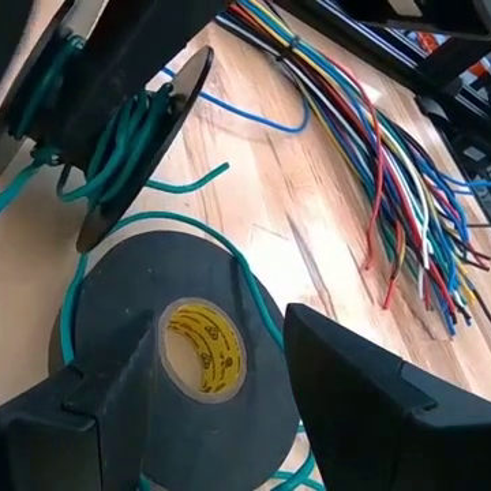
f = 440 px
- gripper line-up move for the black tape roll: Left by 0.1 inches, down by 1.2 inches
